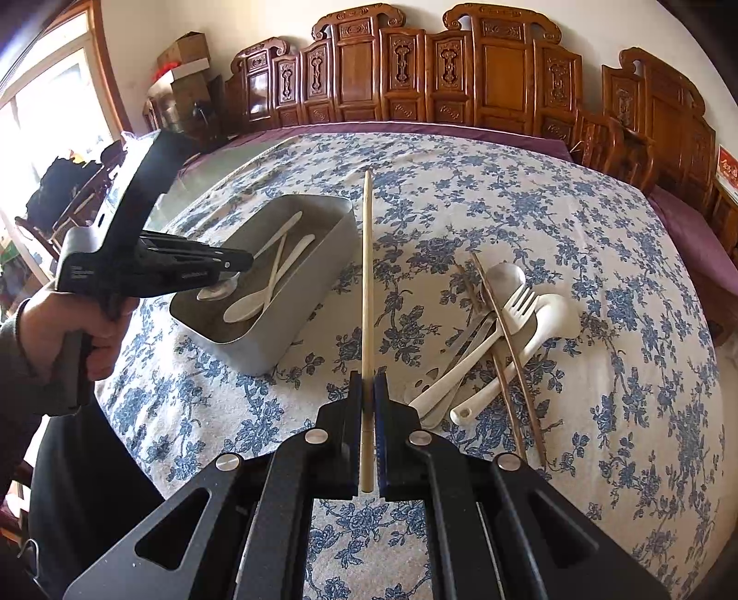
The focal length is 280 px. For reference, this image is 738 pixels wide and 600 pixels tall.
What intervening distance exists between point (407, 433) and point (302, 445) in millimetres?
33

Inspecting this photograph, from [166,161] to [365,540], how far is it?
0.27 m

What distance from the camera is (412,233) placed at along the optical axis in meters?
0.33

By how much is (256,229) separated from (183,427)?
240 mm

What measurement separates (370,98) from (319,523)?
153.0 cm

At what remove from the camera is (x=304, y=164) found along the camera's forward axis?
54.9cm

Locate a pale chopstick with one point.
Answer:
[367,277]

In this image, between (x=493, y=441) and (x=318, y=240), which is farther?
(x=318, y=240)

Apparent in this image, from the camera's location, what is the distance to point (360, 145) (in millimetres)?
576

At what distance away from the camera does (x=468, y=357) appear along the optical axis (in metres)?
0.21

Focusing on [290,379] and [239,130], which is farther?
[239,130]

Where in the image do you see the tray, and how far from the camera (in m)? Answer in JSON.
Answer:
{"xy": [323, 286], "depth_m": 0.277}

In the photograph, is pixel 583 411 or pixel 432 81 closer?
pixel 583 411

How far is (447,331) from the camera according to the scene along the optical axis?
239mm

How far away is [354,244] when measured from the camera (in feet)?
1.01

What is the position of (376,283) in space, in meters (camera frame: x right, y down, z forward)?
(0.009, -0.028, 0.287)

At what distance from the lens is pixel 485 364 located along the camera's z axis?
0.21 metres

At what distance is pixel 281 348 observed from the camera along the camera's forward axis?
238 mm

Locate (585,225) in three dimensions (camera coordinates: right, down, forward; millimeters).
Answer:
(319, -125, 312)

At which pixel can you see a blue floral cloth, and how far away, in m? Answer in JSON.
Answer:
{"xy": [554, 208], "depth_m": 0.344}
